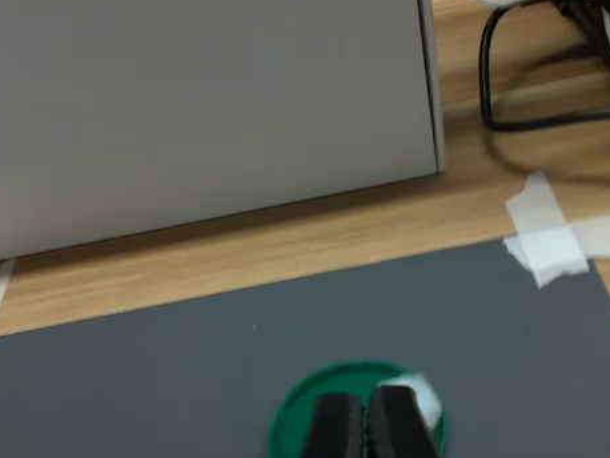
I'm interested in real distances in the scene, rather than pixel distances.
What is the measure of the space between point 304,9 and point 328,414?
346 mm

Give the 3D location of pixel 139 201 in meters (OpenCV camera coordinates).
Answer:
(-0.111, -0.018, 0.544)

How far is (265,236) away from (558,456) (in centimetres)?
23.9

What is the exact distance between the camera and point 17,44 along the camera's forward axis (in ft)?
1.52

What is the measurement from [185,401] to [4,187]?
0.20m

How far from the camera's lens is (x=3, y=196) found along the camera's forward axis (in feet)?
1.75

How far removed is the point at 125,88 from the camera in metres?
0.49

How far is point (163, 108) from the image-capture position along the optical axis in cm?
49.6

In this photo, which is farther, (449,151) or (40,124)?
(449,151)

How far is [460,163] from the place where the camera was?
55.0cm

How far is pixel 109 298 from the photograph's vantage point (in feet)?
1.71

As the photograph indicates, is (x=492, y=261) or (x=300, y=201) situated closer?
(x=492, y=261)

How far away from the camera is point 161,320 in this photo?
1.623 ft

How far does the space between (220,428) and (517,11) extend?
457 mm

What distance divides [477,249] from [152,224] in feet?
0.73

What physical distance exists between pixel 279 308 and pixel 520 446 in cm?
16.4

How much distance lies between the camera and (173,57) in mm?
474

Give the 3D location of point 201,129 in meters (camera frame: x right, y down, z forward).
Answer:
(-0.065, -0.062, 0.509)

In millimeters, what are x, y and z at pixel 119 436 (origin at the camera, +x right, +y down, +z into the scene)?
(-98, 110, 434)

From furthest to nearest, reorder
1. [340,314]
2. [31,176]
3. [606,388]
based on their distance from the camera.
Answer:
[31,176] → [340,314] → [606,388]

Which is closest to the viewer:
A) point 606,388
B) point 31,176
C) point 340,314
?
point 606,388

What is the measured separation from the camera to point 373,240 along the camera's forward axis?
1.670 ft

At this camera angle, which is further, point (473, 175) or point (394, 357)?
point (473, 175)
